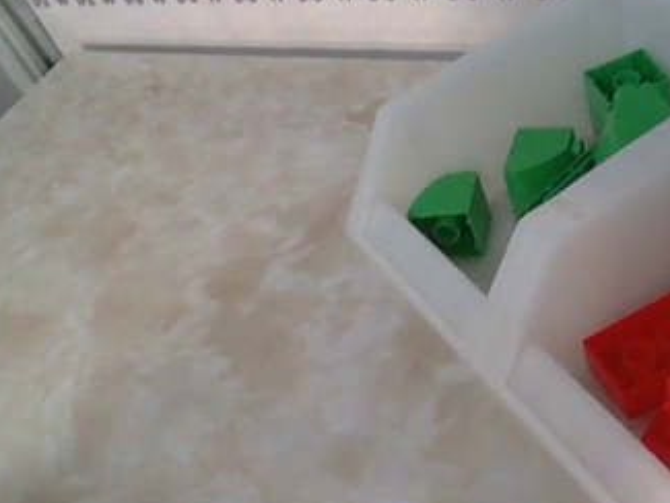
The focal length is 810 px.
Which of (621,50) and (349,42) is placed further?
(349,42)

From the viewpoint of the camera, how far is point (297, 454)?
0.361 metres

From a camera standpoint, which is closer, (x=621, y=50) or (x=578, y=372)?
(x=578, y=372)

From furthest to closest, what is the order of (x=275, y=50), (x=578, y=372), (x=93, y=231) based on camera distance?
1. (x=275, y=50)
2. (x=93, y=231)
3. (x=578, y=372)

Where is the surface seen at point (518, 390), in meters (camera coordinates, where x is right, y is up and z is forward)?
(0.069, -0.053, 0.299)

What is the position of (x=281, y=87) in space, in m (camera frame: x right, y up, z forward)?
(-0.036, 0.113, 0.591)

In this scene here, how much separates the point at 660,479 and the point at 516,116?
21.3cm

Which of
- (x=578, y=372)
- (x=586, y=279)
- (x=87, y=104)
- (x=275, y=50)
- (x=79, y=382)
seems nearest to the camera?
(x=586, y=279)

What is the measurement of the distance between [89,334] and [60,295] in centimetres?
5.0

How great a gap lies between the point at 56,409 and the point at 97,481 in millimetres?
64

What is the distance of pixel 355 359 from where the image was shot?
1.273ft

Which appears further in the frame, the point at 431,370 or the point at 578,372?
the point at 431,370

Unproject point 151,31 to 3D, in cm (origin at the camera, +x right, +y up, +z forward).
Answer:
(-14.9, 17.8, 70.5)

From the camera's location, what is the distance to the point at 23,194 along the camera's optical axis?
0.620 m

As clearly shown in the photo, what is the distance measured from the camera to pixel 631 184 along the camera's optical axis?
0.290 m

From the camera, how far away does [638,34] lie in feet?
1.297

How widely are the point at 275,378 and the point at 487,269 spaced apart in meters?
0.117

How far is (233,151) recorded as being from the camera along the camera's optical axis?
0.556m

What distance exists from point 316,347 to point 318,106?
0.689ft

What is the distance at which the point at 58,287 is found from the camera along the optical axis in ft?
1.711

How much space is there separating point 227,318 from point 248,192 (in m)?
0.104

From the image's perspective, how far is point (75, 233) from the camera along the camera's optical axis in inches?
21.91

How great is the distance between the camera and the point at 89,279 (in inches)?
20.27
